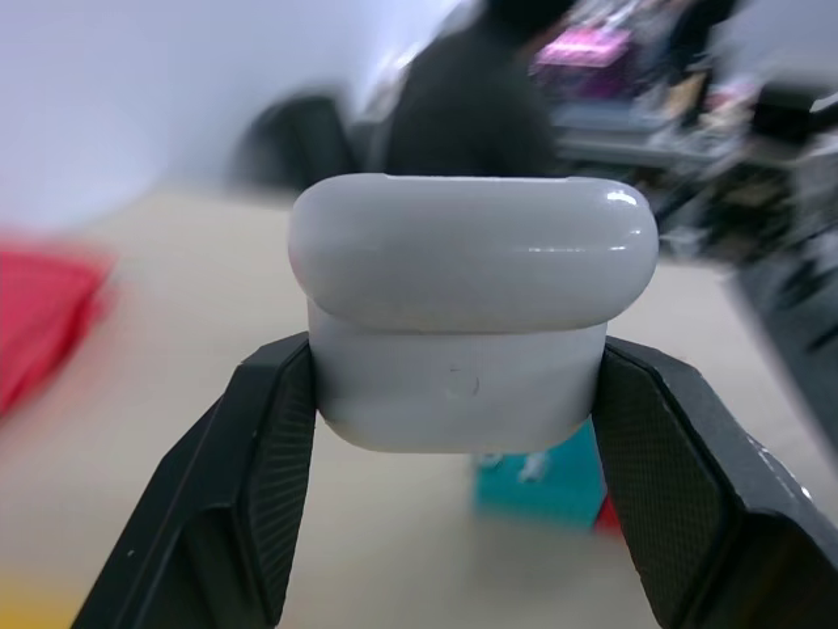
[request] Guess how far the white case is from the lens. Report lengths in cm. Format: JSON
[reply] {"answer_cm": 7.8}
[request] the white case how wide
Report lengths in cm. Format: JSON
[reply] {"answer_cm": 5.0}
